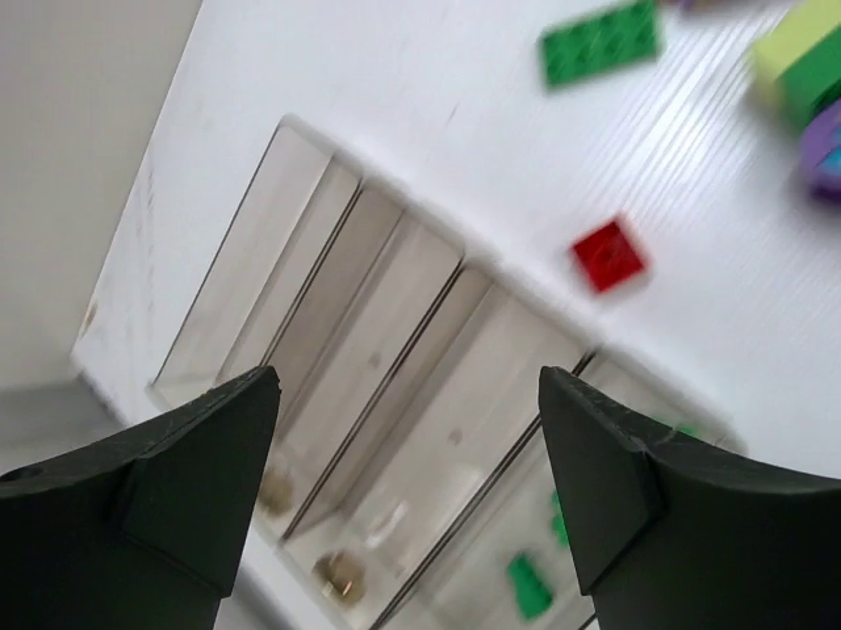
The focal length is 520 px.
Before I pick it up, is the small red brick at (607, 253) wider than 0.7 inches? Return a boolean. true
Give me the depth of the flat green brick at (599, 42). 11.2 inches
